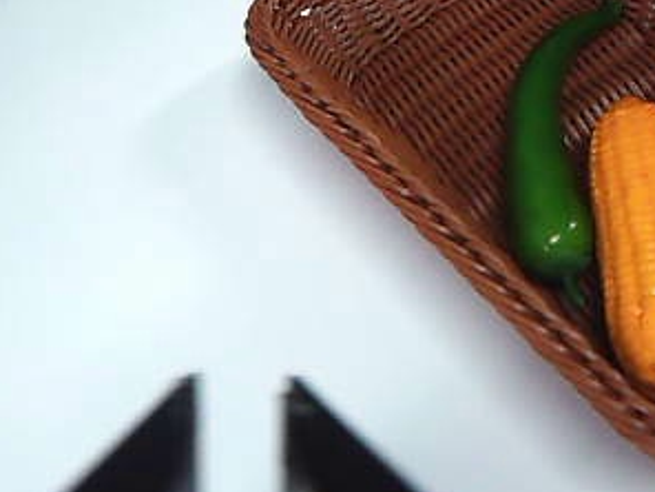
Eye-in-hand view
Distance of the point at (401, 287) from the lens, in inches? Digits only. 18.1
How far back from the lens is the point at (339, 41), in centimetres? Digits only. 50.4
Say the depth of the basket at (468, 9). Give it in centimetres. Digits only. 52.1
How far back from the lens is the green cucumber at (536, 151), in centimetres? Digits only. 43.5
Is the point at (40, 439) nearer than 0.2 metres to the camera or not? no
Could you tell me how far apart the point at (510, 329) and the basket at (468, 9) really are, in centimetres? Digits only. 17.6
